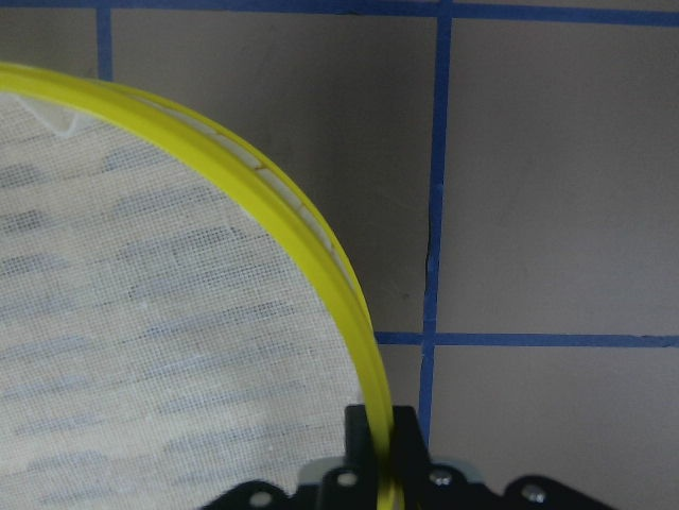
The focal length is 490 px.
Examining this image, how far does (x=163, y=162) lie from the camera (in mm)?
145

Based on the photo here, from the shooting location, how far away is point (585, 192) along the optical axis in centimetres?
36.4

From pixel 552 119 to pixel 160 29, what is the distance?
0.930 feet

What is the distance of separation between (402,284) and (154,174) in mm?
251

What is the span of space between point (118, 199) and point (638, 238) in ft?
1.196

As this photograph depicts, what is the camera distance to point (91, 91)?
10.6cm

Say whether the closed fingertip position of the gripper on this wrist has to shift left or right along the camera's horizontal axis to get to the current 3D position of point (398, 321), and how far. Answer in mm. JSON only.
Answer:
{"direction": "right", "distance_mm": 29}

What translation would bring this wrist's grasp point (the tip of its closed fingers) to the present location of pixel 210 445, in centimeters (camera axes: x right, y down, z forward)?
(-5.7, 0.6, 0.8)

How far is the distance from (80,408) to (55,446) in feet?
0.056

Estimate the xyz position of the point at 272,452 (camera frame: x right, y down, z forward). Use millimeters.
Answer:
(-24, 66, 162)

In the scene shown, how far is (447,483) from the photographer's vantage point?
0.360 ft

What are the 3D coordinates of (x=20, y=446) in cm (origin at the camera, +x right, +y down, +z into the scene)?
(-11.5, 6.9, 17.3)

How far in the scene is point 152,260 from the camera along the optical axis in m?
0.158

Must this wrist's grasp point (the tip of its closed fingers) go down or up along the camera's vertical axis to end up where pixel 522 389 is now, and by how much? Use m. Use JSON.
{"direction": "down", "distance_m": 0.049}

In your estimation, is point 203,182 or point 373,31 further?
point 373,31

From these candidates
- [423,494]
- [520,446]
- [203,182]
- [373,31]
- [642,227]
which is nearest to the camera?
[423,494]

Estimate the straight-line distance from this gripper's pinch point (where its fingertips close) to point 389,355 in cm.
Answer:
22.4

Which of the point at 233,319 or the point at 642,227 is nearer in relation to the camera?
the point at 233,319

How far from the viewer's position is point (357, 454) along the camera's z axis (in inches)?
4.97

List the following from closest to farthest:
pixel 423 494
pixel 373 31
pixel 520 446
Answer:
pixel 423 494 → pixel 373 31 → pixel 520 446

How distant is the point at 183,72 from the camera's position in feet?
1.124

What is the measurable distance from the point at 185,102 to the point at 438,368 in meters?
0.273

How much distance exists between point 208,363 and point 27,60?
0.300 m

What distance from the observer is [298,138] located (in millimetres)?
352

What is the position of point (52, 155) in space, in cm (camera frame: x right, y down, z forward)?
(-8.8, -2.9, 14.7)

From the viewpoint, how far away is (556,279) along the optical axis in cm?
37.4

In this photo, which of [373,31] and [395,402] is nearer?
[373,31]
